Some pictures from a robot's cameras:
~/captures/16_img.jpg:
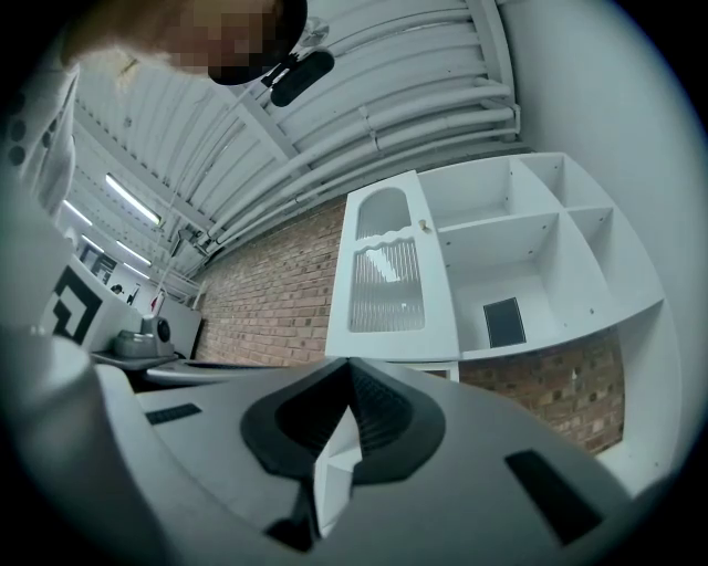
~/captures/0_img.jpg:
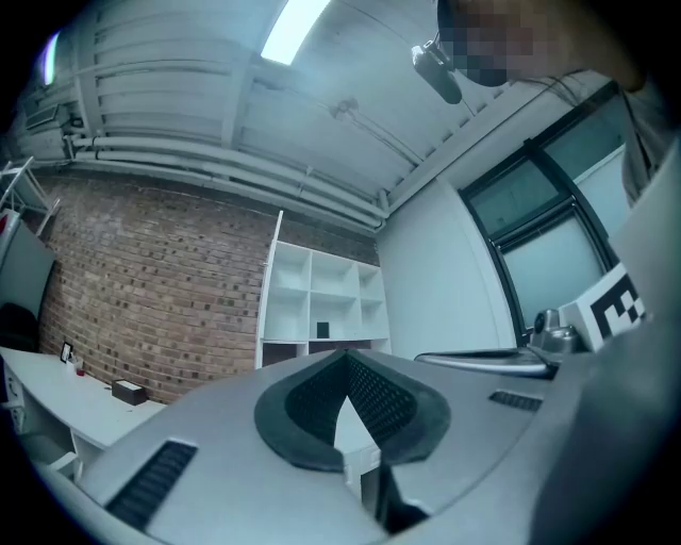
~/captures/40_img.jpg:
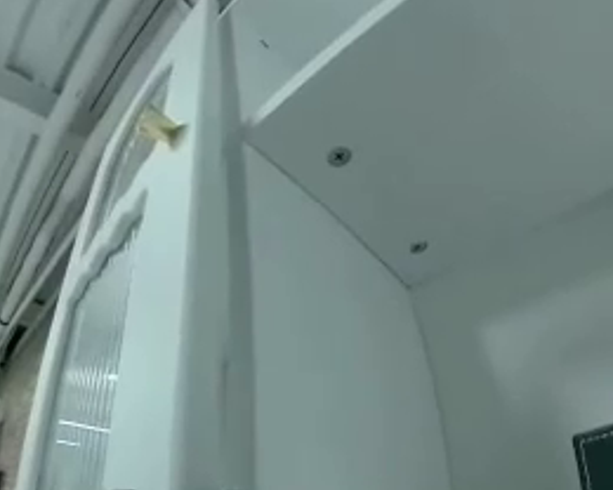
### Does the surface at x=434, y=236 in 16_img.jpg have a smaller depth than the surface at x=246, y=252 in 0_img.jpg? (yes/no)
yes

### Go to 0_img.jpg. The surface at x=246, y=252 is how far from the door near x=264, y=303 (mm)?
810 mm

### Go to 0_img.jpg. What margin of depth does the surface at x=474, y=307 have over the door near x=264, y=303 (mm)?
370 mm

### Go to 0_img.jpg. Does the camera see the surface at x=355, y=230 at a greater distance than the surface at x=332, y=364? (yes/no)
yes

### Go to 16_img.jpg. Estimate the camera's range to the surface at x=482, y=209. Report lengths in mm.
618 mm

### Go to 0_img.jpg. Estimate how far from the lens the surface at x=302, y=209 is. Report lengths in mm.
1632 mm

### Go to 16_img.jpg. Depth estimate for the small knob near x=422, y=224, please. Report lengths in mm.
410 mm

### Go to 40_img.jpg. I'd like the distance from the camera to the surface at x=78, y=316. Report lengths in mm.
278 mm

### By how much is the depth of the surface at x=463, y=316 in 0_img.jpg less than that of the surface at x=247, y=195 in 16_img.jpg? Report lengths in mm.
309 mm

